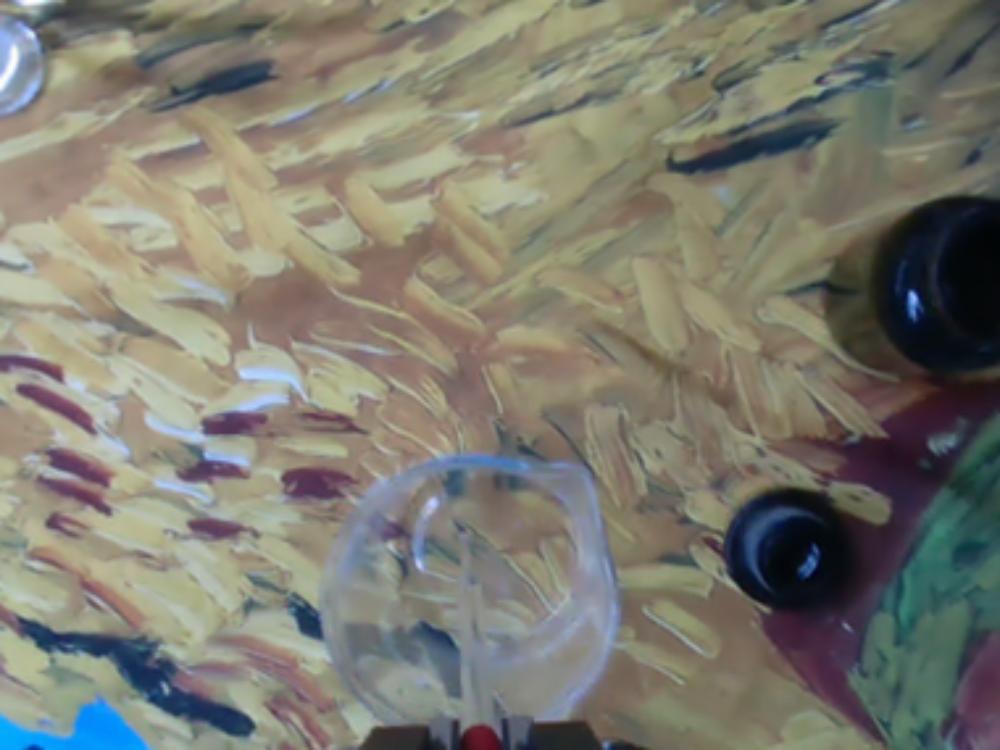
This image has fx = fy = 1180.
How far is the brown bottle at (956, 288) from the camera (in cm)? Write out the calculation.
True size ≈ 5.3 cm
Edge pixels: (917, 209), (994, 364)
Size in the image = √((994 − 917)² + (364 − 209)²) = 173 px
Depth = focal length × true size ÷ size in the image = 1180 × 5.3 ÷ 173 = 36.2 cm
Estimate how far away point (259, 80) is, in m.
0.44
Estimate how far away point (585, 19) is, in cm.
44.0
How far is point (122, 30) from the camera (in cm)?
44.6
